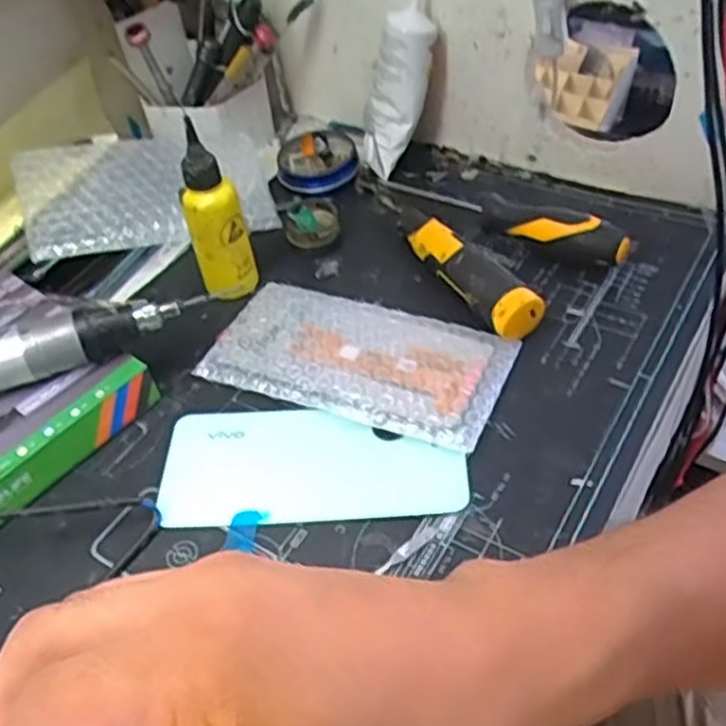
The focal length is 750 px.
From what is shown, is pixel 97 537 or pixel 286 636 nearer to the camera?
pixel 286 636

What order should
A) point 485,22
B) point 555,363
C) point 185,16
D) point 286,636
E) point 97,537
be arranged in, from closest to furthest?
point 286,636 → point 97,537 → point 555,363 → point 485,22 → point 185,16

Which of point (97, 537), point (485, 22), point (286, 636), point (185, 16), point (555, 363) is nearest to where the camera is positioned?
point (286, 636)

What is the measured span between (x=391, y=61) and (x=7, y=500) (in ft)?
1.20

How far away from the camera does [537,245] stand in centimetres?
49.2

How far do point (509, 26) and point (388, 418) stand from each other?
10.91 inches

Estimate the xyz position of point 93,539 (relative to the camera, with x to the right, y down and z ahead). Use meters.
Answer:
(-0.137, 0.089, 0.380)

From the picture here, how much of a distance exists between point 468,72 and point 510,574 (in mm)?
403

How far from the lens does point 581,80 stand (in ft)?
2.71

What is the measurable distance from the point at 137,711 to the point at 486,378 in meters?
0.28

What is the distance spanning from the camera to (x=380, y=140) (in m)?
0.56

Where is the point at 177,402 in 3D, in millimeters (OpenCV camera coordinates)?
(-108, 23, 437)

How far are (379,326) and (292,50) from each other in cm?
28.0

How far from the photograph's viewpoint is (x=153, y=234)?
506 mm

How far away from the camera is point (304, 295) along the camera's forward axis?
47.9 cm

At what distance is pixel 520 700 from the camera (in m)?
0.20

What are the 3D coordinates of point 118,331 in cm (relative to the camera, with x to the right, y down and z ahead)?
(-13.4, -1.7, 41.0)

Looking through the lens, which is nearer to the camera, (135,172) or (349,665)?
(349,665)

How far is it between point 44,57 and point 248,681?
0.51 meters

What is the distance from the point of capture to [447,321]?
17.87 inches

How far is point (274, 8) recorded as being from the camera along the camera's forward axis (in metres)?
0.58

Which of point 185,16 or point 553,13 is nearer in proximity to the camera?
point 553,13

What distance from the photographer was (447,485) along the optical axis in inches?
15.03
